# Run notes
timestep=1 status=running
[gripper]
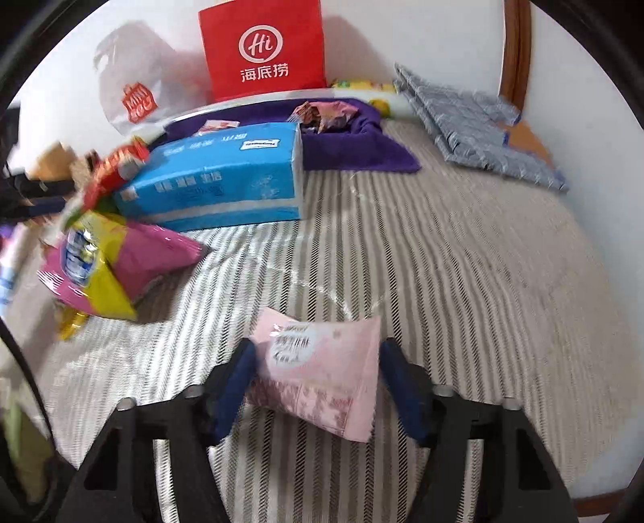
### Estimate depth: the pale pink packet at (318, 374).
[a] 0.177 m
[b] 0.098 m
[b]

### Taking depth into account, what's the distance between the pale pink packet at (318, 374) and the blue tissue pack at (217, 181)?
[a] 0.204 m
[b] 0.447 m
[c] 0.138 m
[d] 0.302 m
[c]

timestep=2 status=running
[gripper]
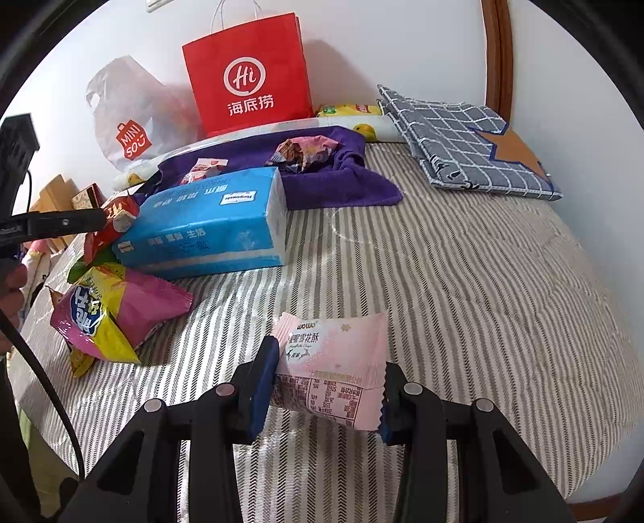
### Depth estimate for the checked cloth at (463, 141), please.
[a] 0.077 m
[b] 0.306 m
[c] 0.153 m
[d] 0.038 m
[b]

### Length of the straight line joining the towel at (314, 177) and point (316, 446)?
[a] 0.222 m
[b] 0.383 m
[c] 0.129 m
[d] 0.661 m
[a]

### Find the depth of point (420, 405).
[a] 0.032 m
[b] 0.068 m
[b]

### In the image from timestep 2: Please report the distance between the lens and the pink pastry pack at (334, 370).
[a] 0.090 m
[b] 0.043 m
[a]

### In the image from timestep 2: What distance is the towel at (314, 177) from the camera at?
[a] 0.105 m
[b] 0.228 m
[b]

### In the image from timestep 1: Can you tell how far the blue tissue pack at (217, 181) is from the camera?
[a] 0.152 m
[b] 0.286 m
[a]

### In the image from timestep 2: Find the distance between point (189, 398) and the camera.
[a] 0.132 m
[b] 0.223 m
[a]

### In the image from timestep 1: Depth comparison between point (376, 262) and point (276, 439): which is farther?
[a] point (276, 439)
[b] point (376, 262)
[b]

